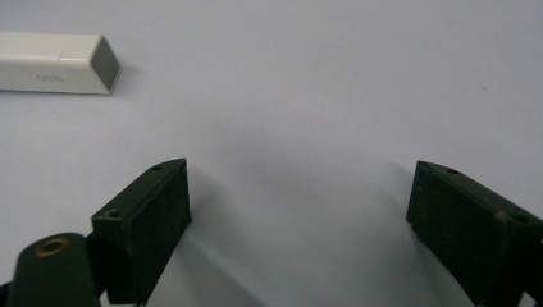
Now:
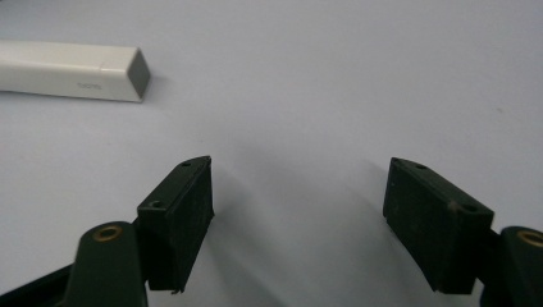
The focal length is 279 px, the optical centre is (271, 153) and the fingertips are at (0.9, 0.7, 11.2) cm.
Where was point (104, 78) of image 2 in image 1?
[65, 69]
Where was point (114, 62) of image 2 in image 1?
[75, 51]
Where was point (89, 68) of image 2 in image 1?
[46, 58]
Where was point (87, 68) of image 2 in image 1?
[45, 58]
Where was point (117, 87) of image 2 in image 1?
[80, 79]
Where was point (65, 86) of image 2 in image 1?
[22, 79]
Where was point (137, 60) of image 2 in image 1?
[102, 49]
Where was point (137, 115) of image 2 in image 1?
[106, 109]
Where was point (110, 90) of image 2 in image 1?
[74, 82]
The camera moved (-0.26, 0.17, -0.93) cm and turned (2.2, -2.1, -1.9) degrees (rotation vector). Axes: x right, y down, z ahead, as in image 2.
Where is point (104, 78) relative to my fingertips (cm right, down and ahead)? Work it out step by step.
Match in image 1: (65, 69)
Lens distortion: small
Without the rotation = (65, 69) rotated by (-2.2, 2.1, 1.9) degrees = (85, 76)
Disparity in x = 85 - 104 = -19 px
Pixels from centre = 85 - 271 = -186 px
Depth = (focal length * move right - pixels from centre * move ahead) / disparity = (279 * (-0.26) - (-186) * (-0.93)) / (-19) = (-72.54 - 172.98) / (-19) = -245.52 / (-19) = 12.9 cm
Right of the camera = (x - centre x) * depth / focal length = (104 - 271) * 12.9 / 279 = -7.7 cm
Down from the camera = (y - centre y) * depth / focal length = (78 - 153) * 12.9 / 279 = -3.5 cm
From the fingertips = (right, down, depth) - fingertips = (-7.7, -3.5, 12.9) - (0.9, 0.7, 11.2) = (-8.6, -4.2, 1.7) cm
Would closing now pinch that exact spot? no
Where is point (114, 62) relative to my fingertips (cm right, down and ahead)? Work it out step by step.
Match in image 1: (75, 51)
Lens distortion: small
Without the rotation = (75, 51) rotated by (-2.2, 2.1, 1.9) degrees = (96, 59)
Disparity in x = 96 - 114 = -18 px
Pixels from centre = 96 - 271 = -175 px
Depth = (focal length * move right - pixels from centre * move ahead) / disparity = (279 * (-0.26) - (-175) * (-0.93)) / (-18) = (-72.54 - 162.75) / (-18) = -235.29 / (-18) = 13.1 cm
Right of the camera = (x - centre x) * depth / focal length = (114 - 271) * 13.1 / 279 = -7.4 cm
Down from the camera = (y - centre y) * depth / focal length = (62 - 153) * 13.1 / 279 = -4.3 cm
From the fingertips = (right, down, depth) - fingertips = (-7.4, -4.3, 13.1) - (0.9, 0.7, 11.2) = (-8.3, -5.0, 1.9) cm
Would closing now pinch that exact spot? no
